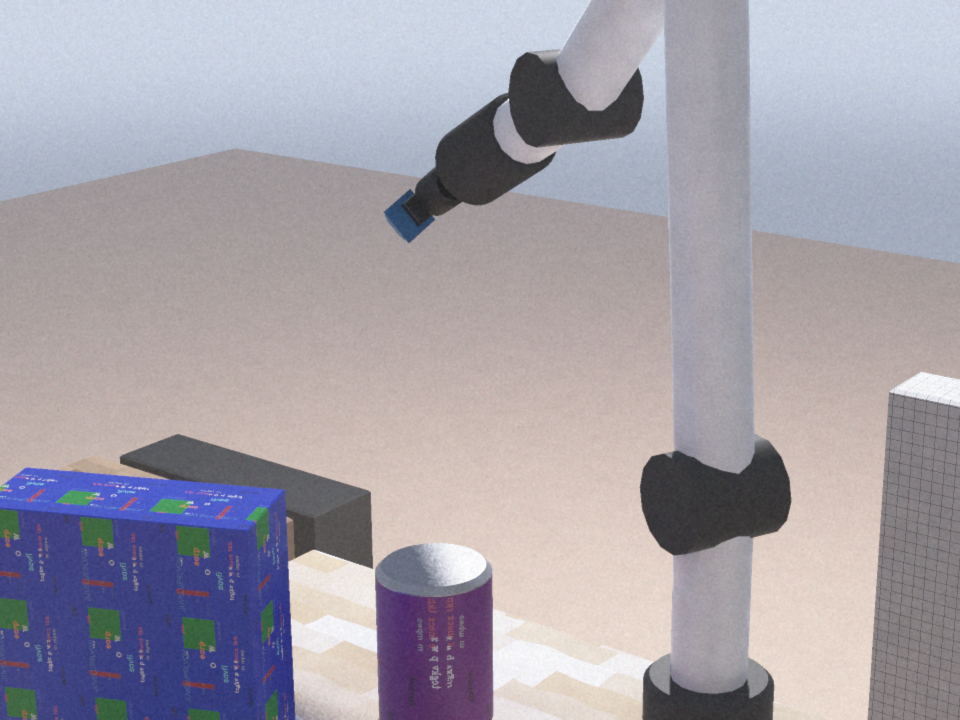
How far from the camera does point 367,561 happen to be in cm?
322.9

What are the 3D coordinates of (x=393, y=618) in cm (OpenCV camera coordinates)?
(-5.3, 16.0, 110.7)

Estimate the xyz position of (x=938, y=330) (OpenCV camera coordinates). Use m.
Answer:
(1.220, -0.078, 4.766)

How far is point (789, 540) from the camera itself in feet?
11.37

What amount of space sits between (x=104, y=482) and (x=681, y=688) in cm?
38.3

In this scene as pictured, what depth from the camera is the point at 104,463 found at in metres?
2.50

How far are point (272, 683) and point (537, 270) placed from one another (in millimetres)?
4412

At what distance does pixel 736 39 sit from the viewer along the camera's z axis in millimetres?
1019

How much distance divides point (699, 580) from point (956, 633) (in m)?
1.17

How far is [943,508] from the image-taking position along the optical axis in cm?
212.7

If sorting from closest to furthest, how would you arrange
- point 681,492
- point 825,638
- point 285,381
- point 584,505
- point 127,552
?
1. point 127,552
2. point 681,492
3. point 825,638
4. point 584,505
5. point 285,381

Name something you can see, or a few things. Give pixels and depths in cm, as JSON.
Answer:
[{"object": "can", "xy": [434, 634], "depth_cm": 110.0}]

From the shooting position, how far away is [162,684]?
98.7 centimetres

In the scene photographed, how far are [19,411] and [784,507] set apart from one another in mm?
3369

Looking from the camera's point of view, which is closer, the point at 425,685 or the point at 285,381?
the point at 425,685

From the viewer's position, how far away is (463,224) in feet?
19.50

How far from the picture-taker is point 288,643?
1023 mm
